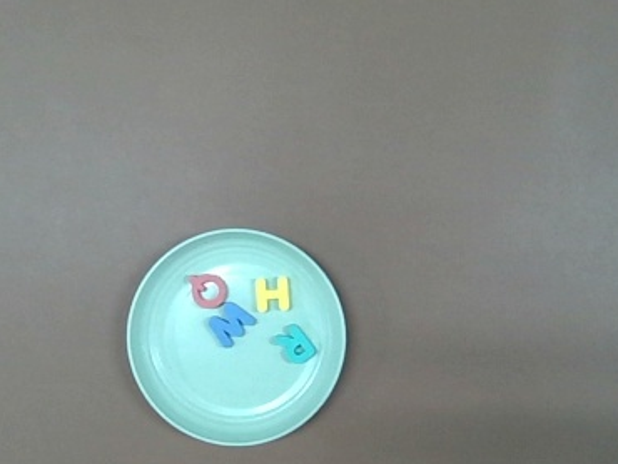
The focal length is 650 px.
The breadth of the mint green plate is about 19.9 centimeters.
